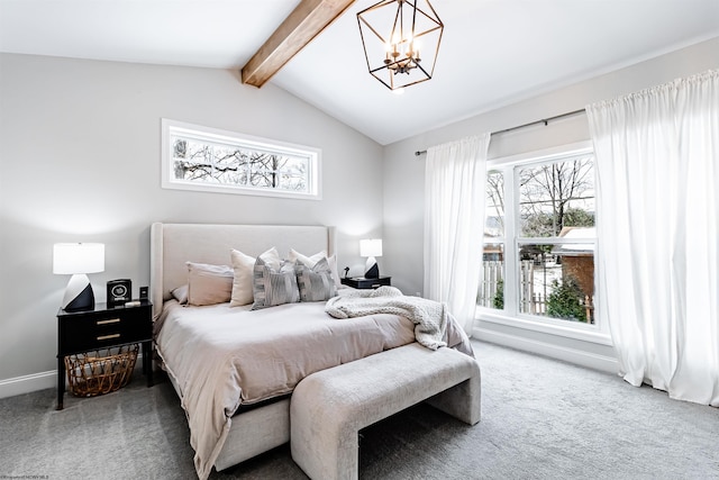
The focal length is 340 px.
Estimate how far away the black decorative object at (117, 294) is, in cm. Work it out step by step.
Opposite edges: (119, 278), (119, 305)
Real size ~ 21.8 cm
Size in the image = 305 - 278 = 27 px
Depth = focal length * real size / size in the image = 340 * 21.8 / 27 = 274.5 cm
